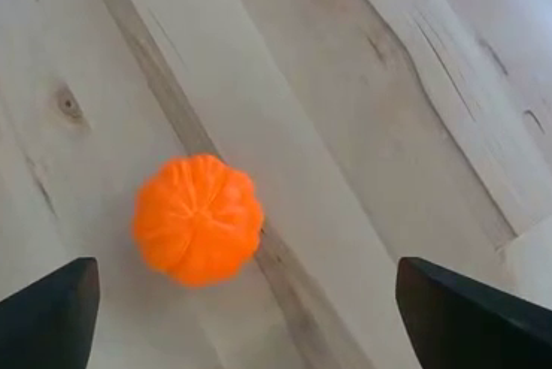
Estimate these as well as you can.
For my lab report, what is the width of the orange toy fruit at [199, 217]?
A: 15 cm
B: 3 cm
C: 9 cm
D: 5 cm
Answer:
D: 5 cm
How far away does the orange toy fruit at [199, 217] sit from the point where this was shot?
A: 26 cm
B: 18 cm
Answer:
B: 18 cm
